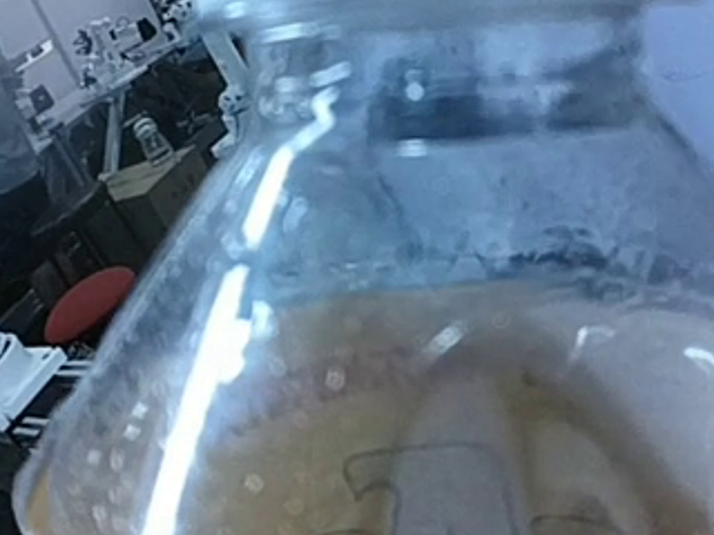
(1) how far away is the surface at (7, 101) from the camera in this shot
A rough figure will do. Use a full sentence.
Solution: Along the camera's viewing axis, the surface at (7, 101) is 2.9 metres out.
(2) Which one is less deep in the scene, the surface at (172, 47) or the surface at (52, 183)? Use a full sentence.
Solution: From the camera's viewpoint, the closer of the surface at (172, 47) and the surface at (52, 183) is the surface at (52, 183).
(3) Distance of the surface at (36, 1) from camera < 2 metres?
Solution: no
